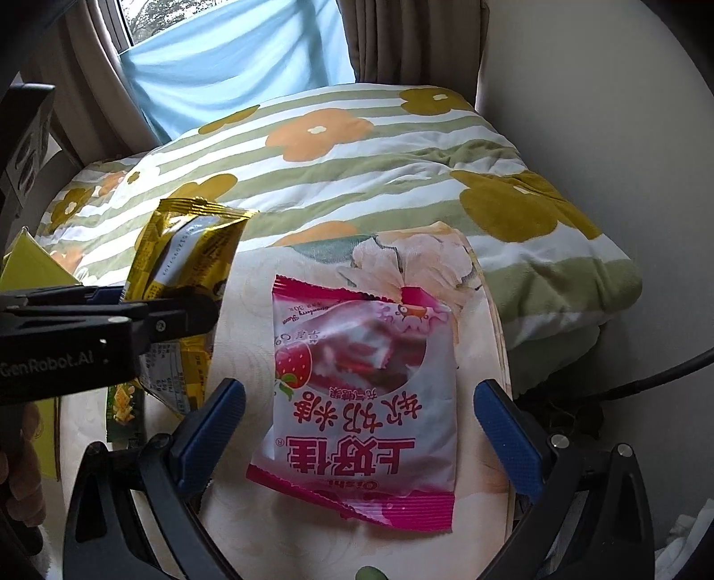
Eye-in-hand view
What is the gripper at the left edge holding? a shiny gold packet
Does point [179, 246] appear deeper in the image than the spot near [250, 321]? no
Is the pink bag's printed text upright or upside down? upside down
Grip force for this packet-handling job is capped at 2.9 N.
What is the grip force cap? 2.9 N
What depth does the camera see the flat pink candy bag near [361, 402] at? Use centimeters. approx. 10.9 cm
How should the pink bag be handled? Grip it gently by its sides so the wrapper doesn't tear.
